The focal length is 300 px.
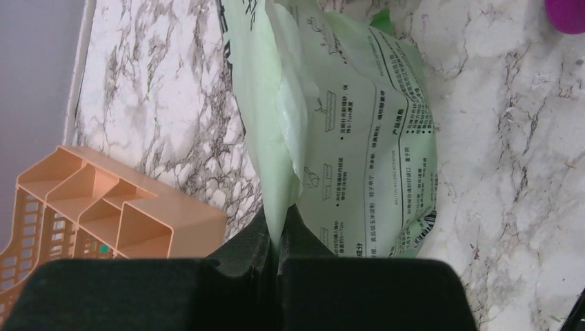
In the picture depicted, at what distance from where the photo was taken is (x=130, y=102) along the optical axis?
459 millimetres

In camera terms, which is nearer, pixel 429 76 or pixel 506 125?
pixel 506 125

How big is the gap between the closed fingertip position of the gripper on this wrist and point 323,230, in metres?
0.039

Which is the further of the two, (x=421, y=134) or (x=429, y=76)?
(x=429, y=76)

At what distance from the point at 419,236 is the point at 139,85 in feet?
1.425

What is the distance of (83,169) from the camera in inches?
17.47

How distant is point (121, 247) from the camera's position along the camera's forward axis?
0.350 m

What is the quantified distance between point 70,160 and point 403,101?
0.536 m

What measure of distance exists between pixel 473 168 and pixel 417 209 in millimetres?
96

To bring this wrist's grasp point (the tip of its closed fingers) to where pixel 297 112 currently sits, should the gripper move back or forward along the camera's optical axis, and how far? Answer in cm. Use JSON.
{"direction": "back", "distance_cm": 5.0}

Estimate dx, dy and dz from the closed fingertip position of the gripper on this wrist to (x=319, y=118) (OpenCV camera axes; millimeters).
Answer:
(21, -46, 16)

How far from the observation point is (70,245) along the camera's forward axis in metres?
0.462

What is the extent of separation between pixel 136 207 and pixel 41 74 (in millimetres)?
362

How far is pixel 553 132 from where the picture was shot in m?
0.238

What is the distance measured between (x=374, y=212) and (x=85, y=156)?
458 millimetres

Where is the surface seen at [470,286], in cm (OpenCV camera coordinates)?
(15.9, 10.7, 26.8)

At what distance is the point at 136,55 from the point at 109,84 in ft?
0.250

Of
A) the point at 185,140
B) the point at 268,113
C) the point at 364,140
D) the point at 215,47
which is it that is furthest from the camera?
the point at 185,140

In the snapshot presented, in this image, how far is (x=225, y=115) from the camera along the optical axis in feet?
1.245

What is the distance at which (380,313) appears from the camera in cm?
3.1

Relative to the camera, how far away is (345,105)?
174mm

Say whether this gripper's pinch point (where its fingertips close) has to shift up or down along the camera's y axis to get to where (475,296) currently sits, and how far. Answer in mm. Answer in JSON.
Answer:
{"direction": "down", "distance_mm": 96}

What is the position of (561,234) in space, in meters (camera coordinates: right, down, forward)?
(0.215, 0.053, 0.238)

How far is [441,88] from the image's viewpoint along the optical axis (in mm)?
271

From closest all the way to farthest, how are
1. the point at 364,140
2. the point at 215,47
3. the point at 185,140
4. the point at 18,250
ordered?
1. the point at 364,140
2. the point at 215,47
3. the point at 185,140
4. the point at 18,250

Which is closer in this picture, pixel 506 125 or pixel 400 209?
pixel 400 209

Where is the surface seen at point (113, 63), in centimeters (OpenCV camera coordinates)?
(-29.1, -17.0, 47.4)
